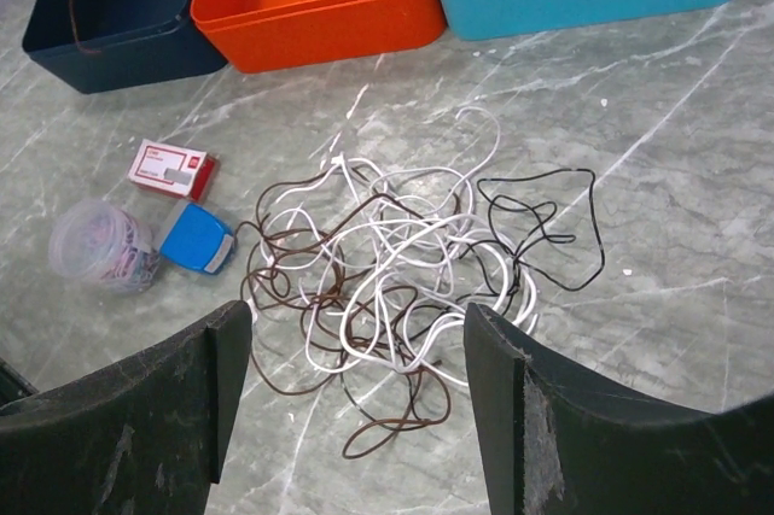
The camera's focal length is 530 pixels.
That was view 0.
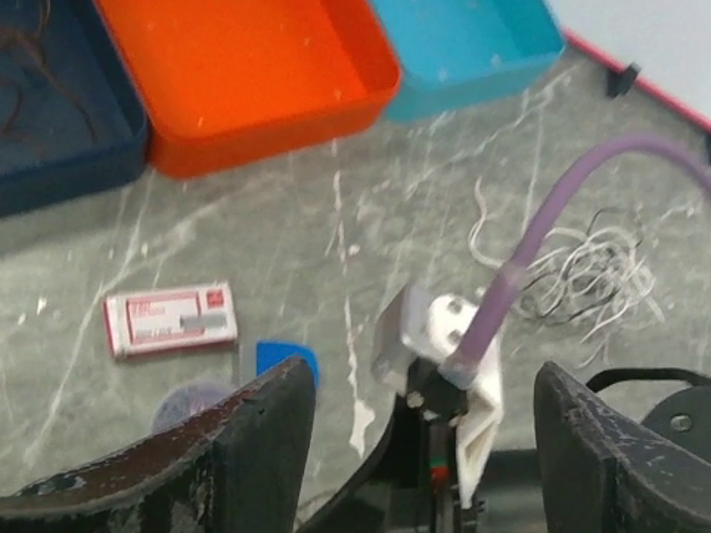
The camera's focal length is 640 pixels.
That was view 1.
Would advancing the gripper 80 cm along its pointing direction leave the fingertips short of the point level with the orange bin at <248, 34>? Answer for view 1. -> no
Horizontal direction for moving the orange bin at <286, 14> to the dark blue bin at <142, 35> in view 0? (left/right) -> left
